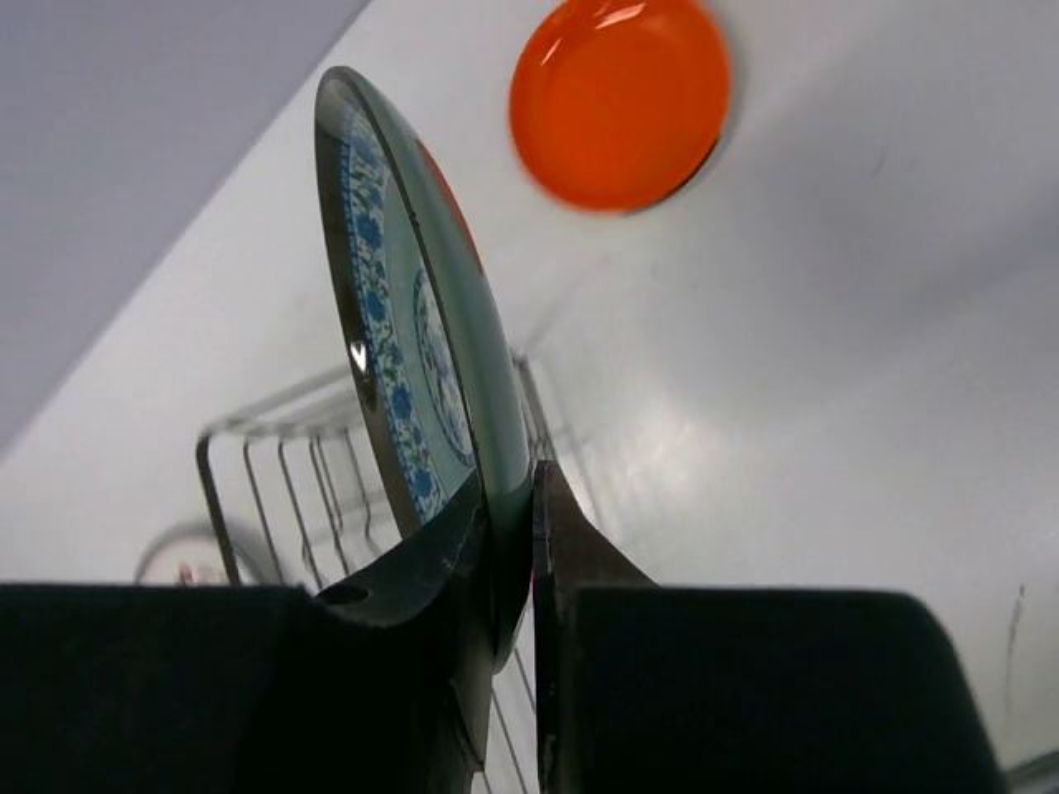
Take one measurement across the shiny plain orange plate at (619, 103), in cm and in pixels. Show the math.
True span ≈ 15.3 cm
Edges: (508, 106), (728, 106)
Span in the image = 728 - 508 = 220 px
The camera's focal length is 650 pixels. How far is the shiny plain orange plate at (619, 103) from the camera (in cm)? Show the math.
Depth = focal length * true span / span in the image = 650 * 15.3 / 220 = 45.2 cm
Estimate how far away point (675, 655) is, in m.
0.032
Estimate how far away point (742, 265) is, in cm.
42.1
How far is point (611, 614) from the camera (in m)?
0.033
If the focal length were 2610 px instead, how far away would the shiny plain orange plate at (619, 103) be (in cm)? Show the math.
Depth = focal length * true span / span in the image = 2610 * 15.3 / 220 = 181.5 cm
